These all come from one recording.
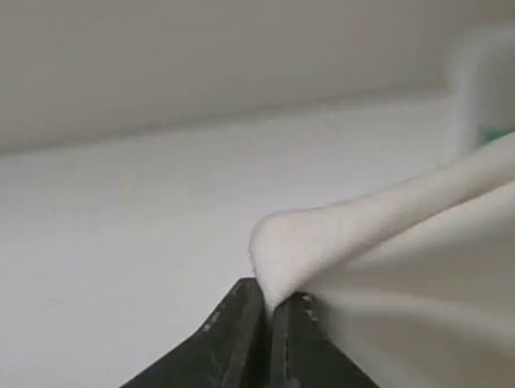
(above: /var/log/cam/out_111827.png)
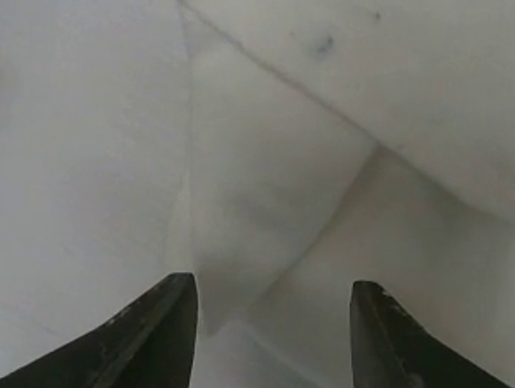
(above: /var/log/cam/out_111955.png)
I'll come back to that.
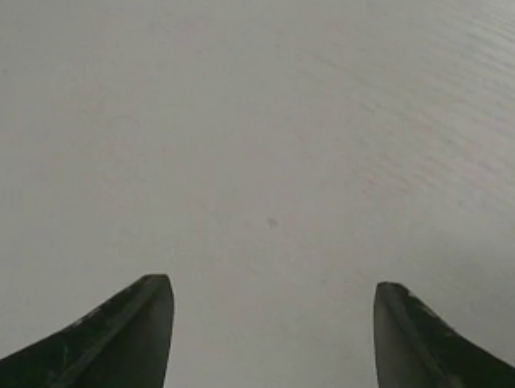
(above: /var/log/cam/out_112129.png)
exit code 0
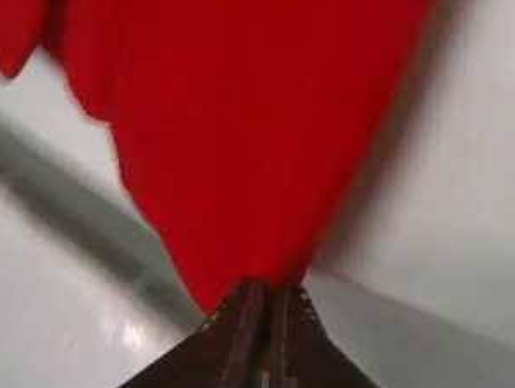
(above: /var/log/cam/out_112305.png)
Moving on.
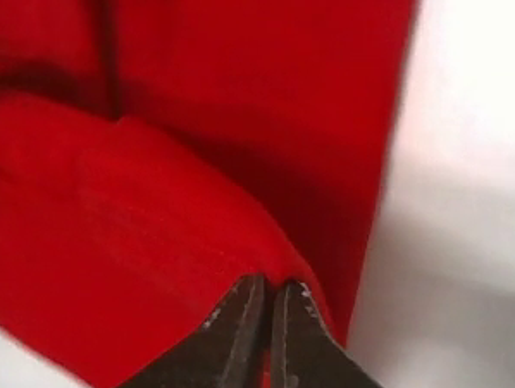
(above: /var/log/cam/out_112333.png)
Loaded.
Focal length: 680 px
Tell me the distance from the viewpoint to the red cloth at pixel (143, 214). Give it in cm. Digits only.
23.1

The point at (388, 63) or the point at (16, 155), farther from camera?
point at (16, 155)

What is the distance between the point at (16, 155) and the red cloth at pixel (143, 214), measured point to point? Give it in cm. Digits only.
7.3

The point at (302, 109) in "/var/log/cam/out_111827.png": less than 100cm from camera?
Yes

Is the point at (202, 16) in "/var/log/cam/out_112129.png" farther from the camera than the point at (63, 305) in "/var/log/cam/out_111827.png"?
No

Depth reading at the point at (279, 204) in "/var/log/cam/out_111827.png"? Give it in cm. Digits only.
59.9

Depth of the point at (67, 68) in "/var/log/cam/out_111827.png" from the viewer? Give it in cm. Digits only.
58.5

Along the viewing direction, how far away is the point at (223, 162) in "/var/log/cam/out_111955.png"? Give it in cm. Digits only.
16.7

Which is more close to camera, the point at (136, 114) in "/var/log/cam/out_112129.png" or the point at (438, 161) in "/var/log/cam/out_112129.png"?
point at (438, 161) in "/var/log/cam/out_112129.png"

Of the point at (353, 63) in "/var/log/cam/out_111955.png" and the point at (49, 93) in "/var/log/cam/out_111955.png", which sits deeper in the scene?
point at (49, 93) in "/var/log/cam/out_111955.png"

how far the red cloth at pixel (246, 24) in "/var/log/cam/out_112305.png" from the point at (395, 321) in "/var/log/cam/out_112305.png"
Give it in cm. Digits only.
7.1

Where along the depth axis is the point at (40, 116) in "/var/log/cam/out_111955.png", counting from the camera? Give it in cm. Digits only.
19.8

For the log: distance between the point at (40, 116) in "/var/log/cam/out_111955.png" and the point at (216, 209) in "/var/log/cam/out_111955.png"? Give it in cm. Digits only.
6.4

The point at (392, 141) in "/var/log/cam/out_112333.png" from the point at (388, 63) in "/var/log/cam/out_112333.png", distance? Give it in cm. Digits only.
2.3

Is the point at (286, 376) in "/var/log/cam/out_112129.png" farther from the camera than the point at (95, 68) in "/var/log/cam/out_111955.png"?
Yes

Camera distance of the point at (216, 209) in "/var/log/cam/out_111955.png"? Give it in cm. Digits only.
17.0

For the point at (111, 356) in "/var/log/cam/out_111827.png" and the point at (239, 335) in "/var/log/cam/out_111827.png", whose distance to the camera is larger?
point at (111, 356) in "/var/log/cam/out_111827.png"

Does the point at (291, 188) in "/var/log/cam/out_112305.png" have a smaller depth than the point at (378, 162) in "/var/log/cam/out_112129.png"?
Yes

